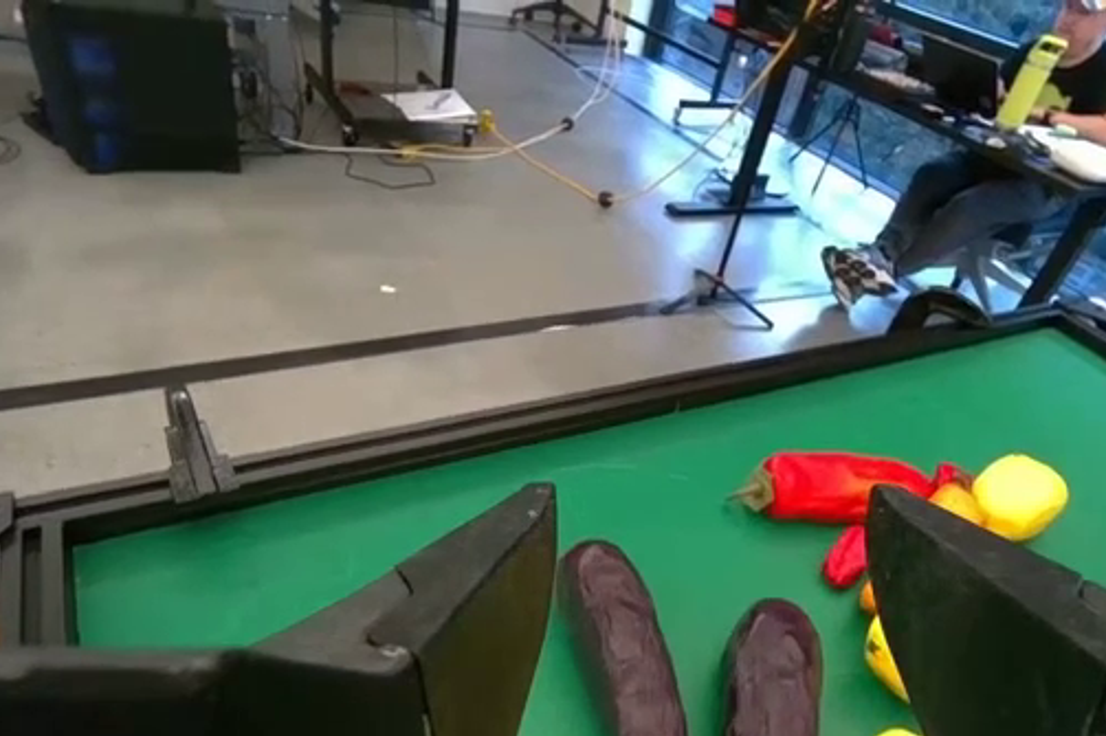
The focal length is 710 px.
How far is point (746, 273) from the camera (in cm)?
252.5
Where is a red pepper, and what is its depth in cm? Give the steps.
Location: (810, 486)
Edge pixels: (849, 453), (849, 521)
Apparent size = 521 − 453 = 68 px
Actual size ≈ 3.9 cm
Depth = focal length × actual size / apparent size = 710 × 3.9 / 68 = 40.7 cm
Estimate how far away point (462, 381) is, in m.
1.740
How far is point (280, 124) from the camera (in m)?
2.627
